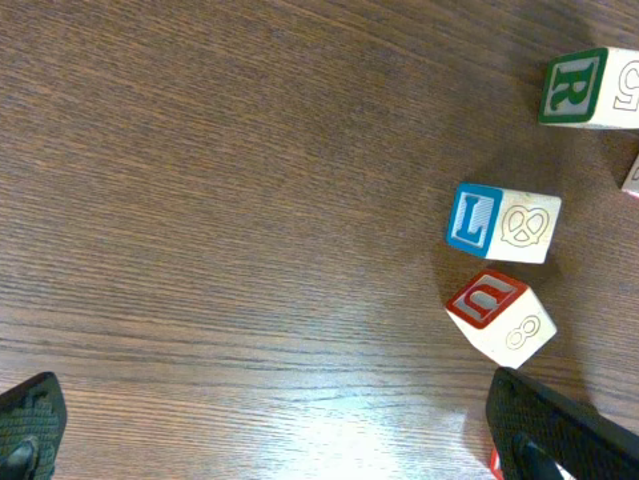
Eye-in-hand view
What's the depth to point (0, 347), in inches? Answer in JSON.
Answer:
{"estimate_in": 6.5}
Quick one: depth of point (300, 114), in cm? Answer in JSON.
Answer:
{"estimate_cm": 18.2}
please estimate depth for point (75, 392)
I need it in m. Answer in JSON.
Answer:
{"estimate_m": 0.180}
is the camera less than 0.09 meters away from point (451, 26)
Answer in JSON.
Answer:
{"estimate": false}
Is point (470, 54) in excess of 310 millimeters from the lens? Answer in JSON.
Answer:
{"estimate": false}
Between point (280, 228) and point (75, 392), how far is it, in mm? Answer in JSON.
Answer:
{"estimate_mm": 116}
